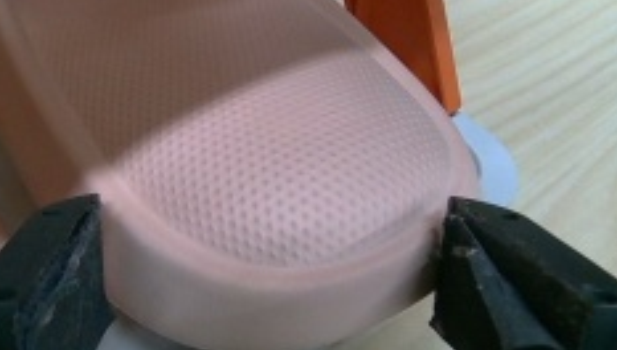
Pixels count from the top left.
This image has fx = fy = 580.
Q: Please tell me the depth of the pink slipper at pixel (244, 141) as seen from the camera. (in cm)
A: About 9.6 centimeters.
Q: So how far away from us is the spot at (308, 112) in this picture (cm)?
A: About 10.3 centimeters.
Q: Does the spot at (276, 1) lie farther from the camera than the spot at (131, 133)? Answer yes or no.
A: Yes.
